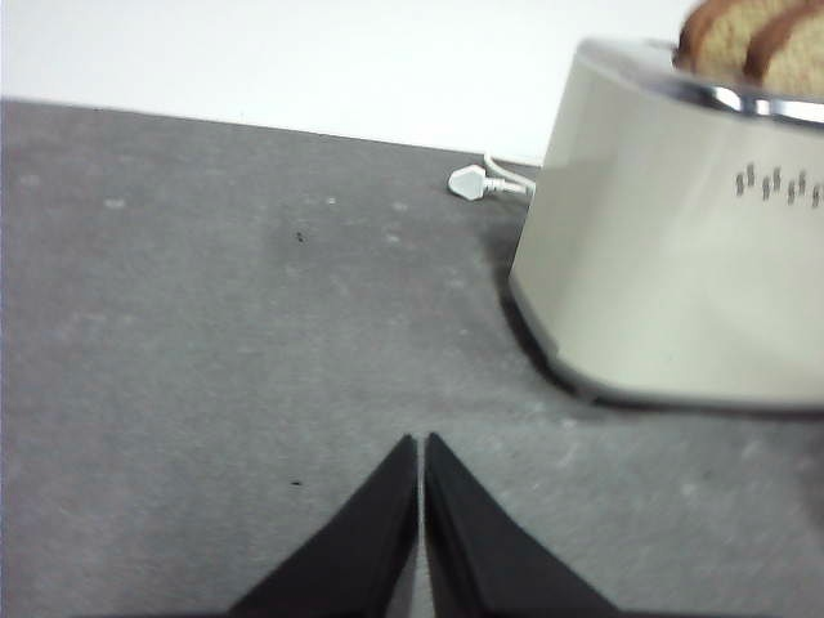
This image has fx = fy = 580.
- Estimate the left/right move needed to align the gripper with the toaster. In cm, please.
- Right: 12.4 centimeters.
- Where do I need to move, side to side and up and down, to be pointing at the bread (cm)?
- Right: 18.0 centimeters, up: 9.0 centimeters.
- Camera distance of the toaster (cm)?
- ~28.7 centimeters.
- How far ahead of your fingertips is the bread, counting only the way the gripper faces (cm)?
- ~21.0 centimeters.
